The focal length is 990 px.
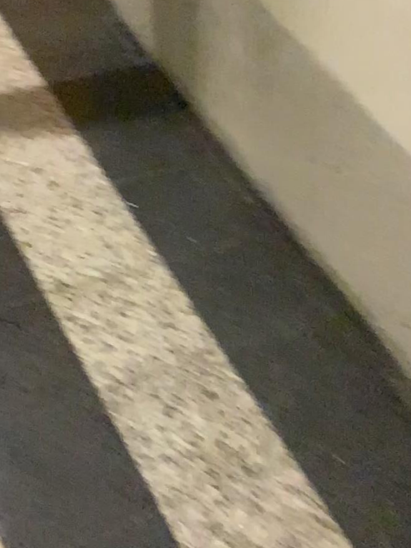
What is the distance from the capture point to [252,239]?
164 centimetres

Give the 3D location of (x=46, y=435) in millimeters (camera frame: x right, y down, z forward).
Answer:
(-213, 217, 1323)

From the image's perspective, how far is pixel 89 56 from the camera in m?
1.96

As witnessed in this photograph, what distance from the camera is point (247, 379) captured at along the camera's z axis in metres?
1.43

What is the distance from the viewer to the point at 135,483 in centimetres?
129

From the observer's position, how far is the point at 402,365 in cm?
150

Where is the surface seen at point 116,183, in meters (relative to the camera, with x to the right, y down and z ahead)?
(-0.15, -0.16, 1.70)

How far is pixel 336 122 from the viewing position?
1526 mm

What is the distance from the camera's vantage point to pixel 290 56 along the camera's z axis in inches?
63.0

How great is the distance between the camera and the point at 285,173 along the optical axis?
170cm

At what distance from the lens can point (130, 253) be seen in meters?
1.58
